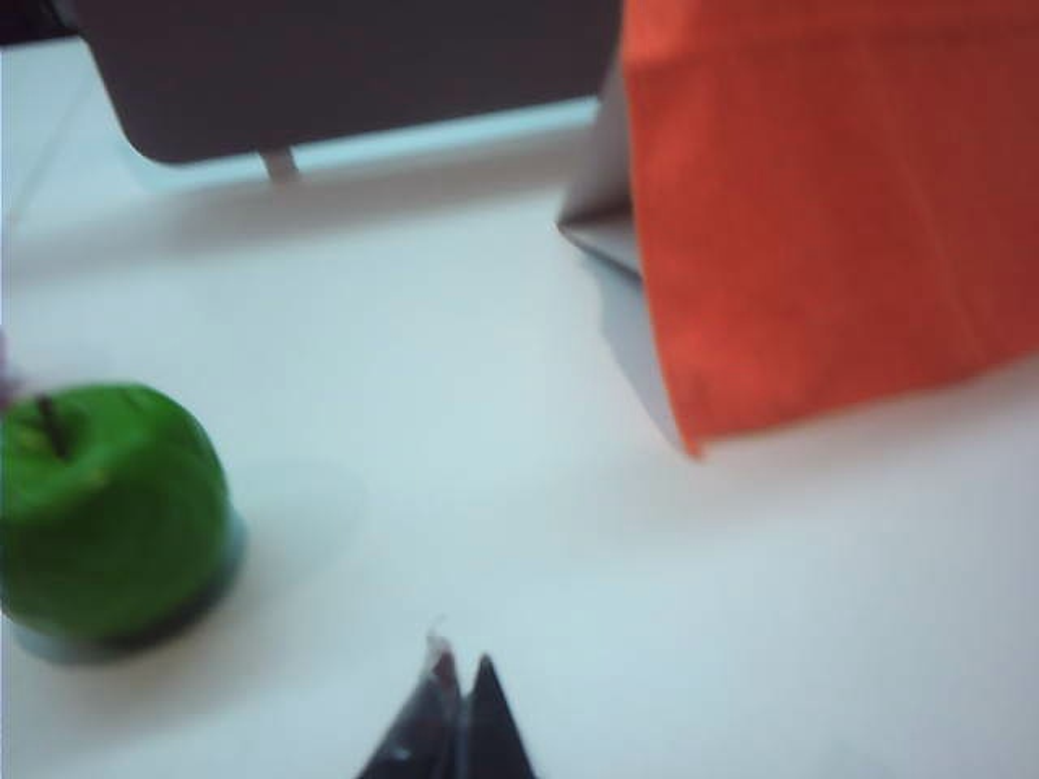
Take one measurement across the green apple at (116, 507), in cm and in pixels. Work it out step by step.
Physical span ≈ 8.3 cm
Endpoints: (116, 383), (116, 636)
Span in pixels = 636 − 383 = 253 px
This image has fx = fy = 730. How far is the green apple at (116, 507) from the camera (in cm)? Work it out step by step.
Depth = focal length × physical span / span in pixels = 730 × 8.3 / 253 = 23.9 cm
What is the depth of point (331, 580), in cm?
26.8
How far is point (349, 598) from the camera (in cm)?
26.2
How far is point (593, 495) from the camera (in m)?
0.293
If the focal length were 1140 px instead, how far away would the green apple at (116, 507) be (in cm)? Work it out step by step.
Depth = focal length × physical span / span in pixels = 1140 × 8.3 / 253 = 37.4 cm
